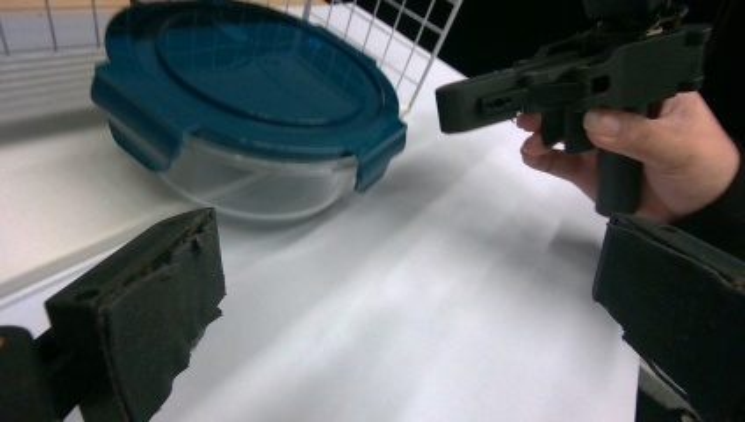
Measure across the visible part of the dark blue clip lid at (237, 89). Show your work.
True size ~ 15.6 cm
Edge pixels: (95, 76), (397, 105)
Size in the image = sqrt((397 - 95)**2 + (105 - 76)**2) = 303 px
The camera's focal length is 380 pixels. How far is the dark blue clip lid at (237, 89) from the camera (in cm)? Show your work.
Distance from the camera = focal length * true size / size in the image = 380 * 15.6 / 303 = 19.6 cm
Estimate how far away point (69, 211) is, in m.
0.181
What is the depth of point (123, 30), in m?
0.197
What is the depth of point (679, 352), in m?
0.069
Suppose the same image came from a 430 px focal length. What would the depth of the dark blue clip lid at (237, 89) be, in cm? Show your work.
Distance from the camera = focal length * true size / size in the image = 430 * 15.6 / 303 = 22.1 cm
